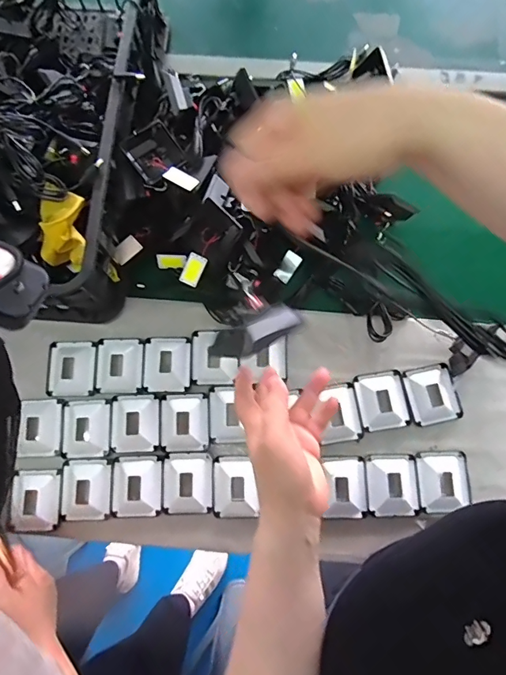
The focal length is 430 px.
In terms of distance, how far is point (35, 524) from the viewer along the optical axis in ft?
1.882

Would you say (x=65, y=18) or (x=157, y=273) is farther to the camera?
(x=65, y=18)

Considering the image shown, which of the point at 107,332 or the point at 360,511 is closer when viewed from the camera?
the point at 360,511

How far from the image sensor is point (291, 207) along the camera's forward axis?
0.938ft

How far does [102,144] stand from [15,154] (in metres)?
0.104

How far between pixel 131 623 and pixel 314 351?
86.0cm

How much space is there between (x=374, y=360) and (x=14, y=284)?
0.487 metres

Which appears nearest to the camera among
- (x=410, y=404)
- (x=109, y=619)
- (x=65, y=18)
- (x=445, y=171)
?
(x=445, y=171)

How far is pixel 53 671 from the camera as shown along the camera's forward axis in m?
0.374

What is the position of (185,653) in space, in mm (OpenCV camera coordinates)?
(-159, 741, 1015)

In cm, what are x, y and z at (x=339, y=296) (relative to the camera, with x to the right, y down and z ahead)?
(13.3, -6.4, 66.7)

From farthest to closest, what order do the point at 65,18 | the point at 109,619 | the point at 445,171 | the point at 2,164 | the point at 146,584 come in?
the point at 146,584, the point at 109,619, the point at 65,18, the point at 2,164, the point at 445,171

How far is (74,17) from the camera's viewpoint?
0.766m

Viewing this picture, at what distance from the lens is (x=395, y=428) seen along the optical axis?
0.601 meters

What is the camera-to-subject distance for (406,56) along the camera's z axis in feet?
2.524

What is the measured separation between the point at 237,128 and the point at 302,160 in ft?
0.156

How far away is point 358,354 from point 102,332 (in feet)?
1.253

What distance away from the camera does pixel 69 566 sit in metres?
1.122

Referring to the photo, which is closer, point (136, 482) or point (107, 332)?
point (136, 482)

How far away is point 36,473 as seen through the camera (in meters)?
0.587

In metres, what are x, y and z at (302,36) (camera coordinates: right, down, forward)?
(0.095, -0.573, 0.825)

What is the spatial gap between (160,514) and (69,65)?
74.5cm

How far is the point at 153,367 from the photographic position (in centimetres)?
61.6
